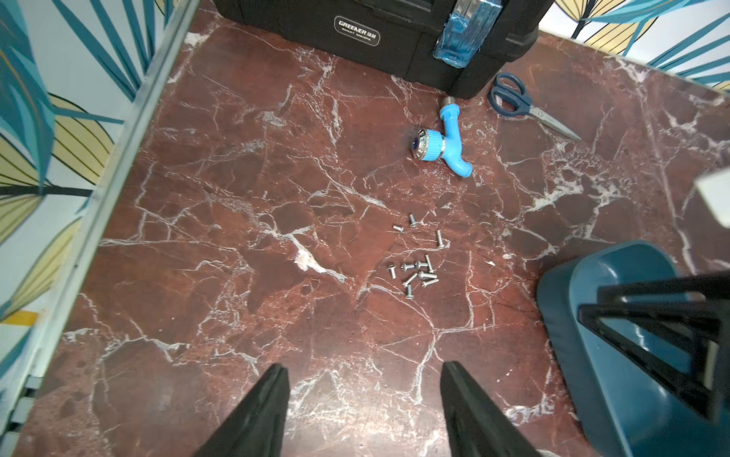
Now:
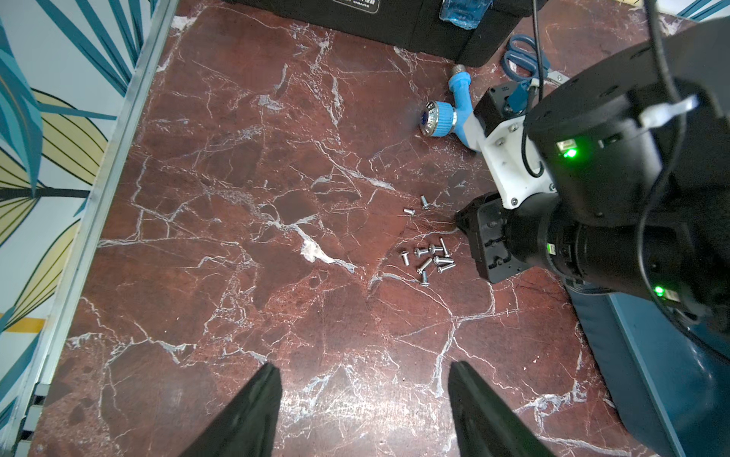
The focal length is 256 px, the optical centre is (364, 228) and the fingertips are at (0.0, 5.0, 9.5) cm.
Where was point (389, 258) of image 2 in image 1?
[378, 270]
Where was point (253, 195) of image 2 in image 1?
[252, 205]
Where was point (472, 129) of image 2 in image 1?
[459, 156]
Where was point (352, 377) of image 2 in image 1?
[337, 382]
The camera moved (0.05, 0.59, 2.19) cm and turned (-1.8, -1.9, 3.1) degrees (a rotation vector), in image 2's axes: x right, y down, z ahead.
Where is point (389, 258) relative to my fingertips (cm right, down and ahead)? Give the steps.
In image 1: (378, 270)
Lens distortion: small
Corrected for the turn = (378, 270) rotated by (1.8, 1.9, -3.1) degrees = (388, 261)
Shift in y = 261 − 258 = 3 px, too small to triangulate
Depth ≈ 30.3 cm
Right of the camera ≈ 3.0 cm
Down from the camera ≈ 3.3 cm
Offset = (right, down, depth) − fingertips = (3.0, 3.3, 30.3) − (0.0, 5.0, 9.5) = (3.0, -1.7, 20.8) cm
Between the fingers? no
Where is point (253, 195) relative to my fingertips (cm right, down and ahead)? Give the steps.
In image 1: (252, 205)
Lens distortion: small
Corrected for the turn = (252, 205) rotated by (1.8, 1.9, -3.1) degrees = (260, 203)
Shift in y = 203 − 195 = 8 px, too small to triangulate
Depth ≈ 29.8 cm
Right of the camera ≈ -13.0 cm
Down from the camera ≈ -3.5 cm
Offset = (right, down, depth) − fingertips = (-13.0, -3.5, 29.8) − (0.0, 5.0, 9.5) = (-13.0, -8.5, 20.3) cm
Between the fingers? no
